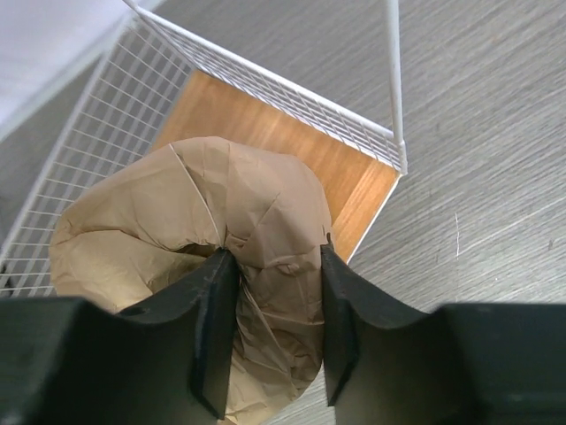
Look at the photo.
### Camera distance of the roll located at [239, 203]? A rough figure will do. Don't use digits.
thirteen centimetres

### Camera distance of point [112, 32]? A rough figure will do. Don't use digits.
thirty-four centimetres

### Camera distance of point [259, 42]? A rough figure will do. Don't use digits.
twenty-eight centimetres

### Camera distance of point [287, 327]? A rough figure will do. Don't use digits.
twelve centimetres

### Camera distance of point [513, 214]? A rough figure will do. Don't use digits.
twenty-one centimetres

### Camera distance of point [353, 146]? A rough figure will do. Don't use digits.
twenty-three centimetres

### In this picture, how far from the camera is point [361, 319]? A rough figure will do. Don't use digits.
seven centimetres

